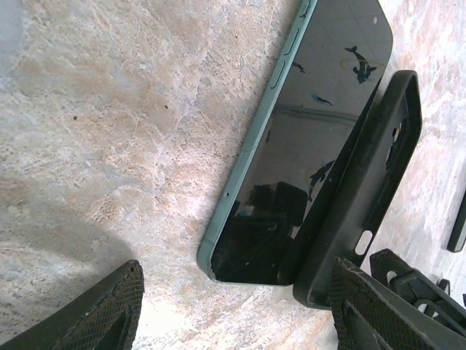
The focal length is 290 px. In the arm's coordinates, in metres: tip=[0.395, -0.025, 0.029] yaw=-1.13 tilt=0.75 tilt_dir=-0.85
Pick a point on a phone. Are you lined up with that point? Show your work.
Phone: pixel (332, 62)
Where the gripper would land, going straight down: (205, 254)
Gap right in the picture ≈ 0.065 m
Gap up in the picture ≈ 0.070 m
Picture right, in the arm's axes = (cos(yaw), sin(yaw)) = (cos(-1.13), sin(-1.13)) = (0.427, -0.904)
Picture up, in the arm's axes = (-sin(yaw), cos(yaw)) = (0.904, 0.427)
Move = gap right · picture right + gap up · picture up = 0.065 · (0.427, -0.904) + 0.070 · (0.904, 0.427) = (0.091, -0.029) m
Target = tip + move = (0.395, -0.025) + (0.091, -0.029) = (0.486, -0.054) m
Length of the move = √(0.091² + (-0.029)²) = 0.096 m
Lined up (within 0.02 m)? 0.096 ≥ 0.02, so no
